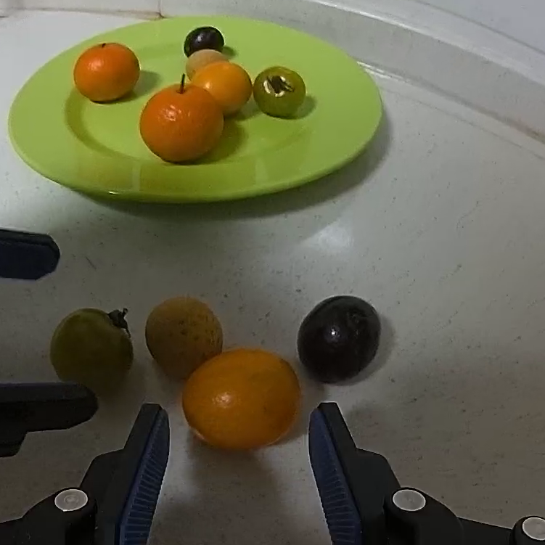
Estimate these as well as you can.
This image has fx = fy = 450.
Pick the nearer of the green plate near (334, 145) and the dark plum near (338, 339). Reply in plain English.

Comparing how far the green plate near (334, 145) and the dark plum near (338, 339) are from the camera, the nearer is the dark plum.

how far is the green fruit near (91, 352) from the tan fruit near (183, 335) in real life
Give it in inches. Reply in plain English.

Measured in 3D, the distance from the tan fruit near (183, 335) to the green fruit near (91, 352) is 1.2 in.

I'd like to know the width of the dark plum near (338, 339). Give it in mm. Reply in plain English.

The real width of the dark plum near (338, 339) is roughly 27 mm.

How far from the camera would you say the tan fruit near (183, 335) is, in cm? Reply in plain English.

Relative to the camera, the tan fruit near (183, 335) sits at a depth of 13.9 cm.

